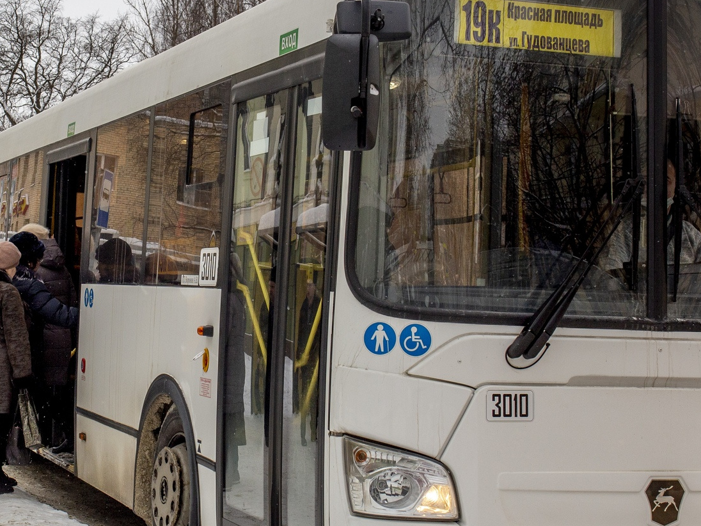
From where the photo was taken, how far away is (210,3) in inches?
1314

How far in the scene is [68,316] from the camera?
9084 mm

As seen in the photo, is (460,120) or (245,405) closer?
(460,120)

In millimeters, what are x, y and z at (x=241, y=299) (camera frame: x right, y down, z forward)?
(-519, 175, 6217)

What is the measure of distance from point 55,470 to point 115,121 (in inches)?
169

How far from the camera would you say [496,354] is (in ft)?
16.3

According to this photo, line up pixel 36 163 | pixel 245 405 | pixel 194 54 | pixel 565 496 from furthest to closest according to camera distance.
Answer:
pixel 36 163 > pixel 194 54 > pixel 245 405 > pixel 565 496

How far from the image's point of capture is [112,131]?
876 centimetres

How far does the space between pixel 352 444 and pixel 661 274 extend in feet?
4.44

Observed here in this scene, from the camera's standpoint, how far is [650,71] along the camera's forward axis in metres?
5.31

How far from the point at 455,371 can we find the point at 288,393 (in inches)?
39.4

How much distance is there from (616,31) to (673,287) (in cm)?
103

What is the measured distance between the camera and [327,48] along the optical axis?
16.0 ft

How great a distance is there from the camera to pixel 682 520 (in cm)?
516

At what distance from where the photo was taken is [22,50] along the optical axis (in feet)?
144

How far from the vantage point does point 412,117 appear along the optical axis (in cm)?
509

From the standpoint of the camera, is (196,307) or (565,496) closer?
(565,496)

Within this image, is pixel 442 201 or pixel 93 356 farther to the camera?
pixel 93 356

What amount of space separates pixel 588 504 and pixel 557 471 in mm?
174

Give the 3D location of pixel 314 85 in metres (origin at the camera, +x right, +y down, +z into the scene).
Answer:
(-0.16, -0.78, 5.75)

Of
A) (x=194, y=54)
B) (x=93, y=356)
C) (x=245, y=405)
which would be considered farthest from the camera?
(x=93, y=356)

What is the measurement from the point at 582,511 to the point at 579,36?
1829 millimetres

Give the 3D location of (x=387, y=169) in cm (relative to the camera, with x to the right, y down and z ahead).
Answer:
(14, -36, 509)
